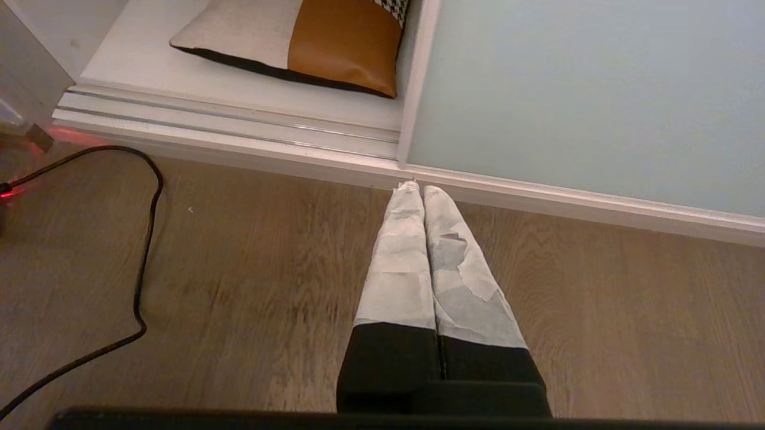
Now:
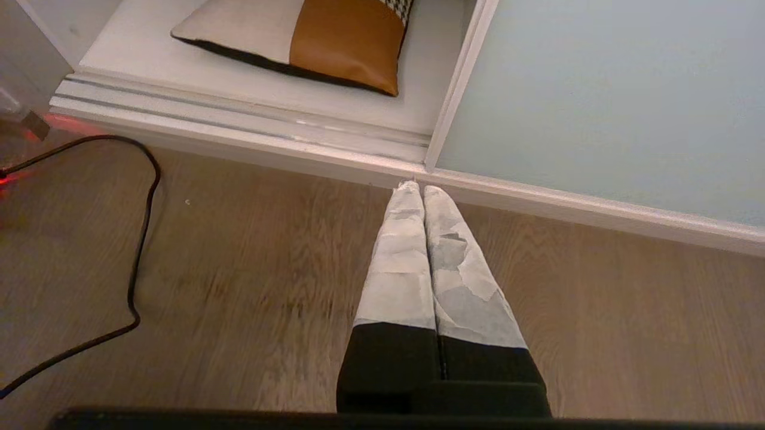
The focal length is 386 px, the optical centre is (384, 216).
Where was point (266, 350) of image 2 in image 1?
[272, 355]
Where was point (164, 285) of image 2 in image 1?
[169, 293]
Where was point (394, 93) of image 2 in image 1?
[393, 95]
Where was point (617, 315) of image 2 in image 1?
[624, 310]
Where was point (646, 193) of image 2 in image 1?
[650, 187]
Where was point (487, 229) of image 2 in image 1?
[491, 227]
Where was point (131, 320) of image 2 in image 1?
[138, 328]
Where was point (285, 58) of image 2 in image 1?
[284, 64]
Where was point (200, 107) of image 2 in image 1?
[201, 115]
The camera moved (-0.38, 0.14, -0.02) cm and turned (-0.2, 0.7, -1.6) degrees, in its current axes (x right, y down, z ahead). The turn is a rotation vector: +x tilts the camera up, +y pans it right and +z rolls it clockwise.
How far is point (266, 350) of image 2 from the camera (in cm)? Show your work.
Same point in image 1: (272, 355)
Lens distortion: small
With the camera's turn undone = (272, 355) rotated by (0.2, -0.7, 1.6) degrees = (263, 351)
Parallax in x = 263 - 266 = -3 px, too small to triangulate
Depth by eye ≈ 65.8 cm
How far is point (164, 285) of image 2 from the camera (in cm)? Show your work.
Same point in image 1: (169, 293)
Lens distortion: small
With the camera's turn undone = (169, 293) rotated by (0.2, -0.7, 1.6) degrees = (161, 286)
Parallax in x = 161 - 164 = -3 px, too small to triangulate
Depth by eye ≈ 68.6 cm
